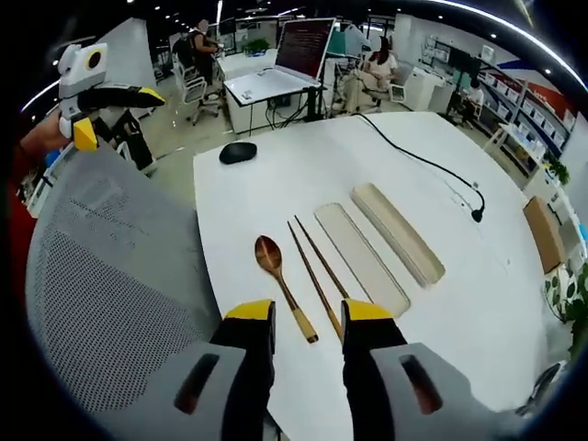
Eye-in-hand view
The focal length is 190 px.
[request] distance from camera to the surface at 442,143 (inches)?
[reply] 23.0 inches
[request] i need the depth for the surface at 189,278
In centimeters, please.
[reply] 27.9 centimeters
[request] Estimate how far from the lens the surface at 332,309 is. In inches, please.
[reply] 10.3 inches
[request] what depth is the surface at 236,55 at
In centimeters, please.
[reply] 261.4 centimeters
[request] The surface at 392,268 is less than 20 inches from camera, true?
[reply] yep
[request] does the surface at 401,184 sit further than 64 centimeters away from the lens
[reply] nope
